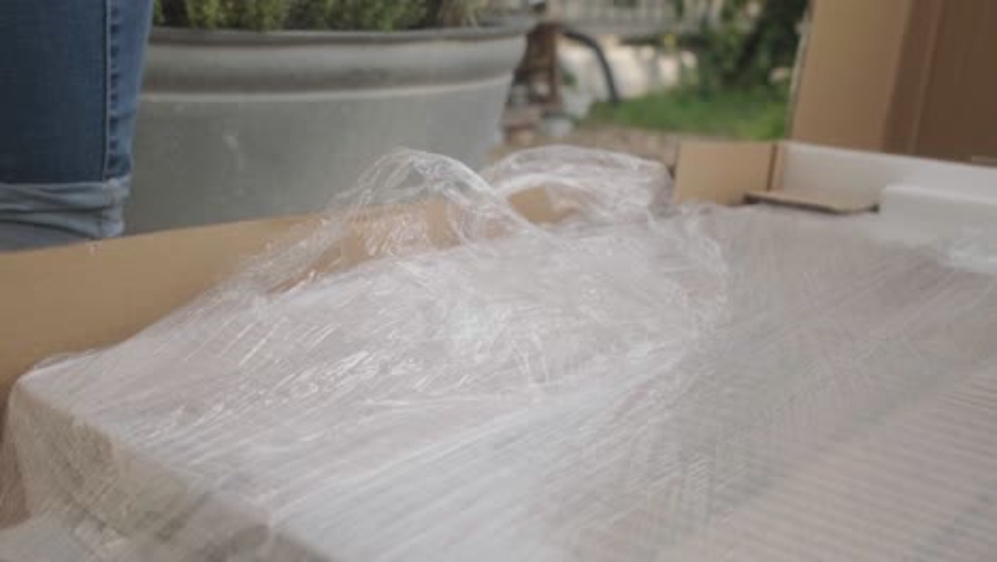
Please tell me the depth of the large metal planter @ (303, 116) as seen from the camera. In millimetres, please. It's roughly 2002 millimetres from the lens.
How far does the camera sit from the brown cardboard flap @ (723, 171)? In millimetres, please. 2154 millimetres from the camera.
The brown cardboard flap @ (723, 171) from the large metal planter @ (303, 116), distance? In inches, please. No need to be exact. Around 25 inches.
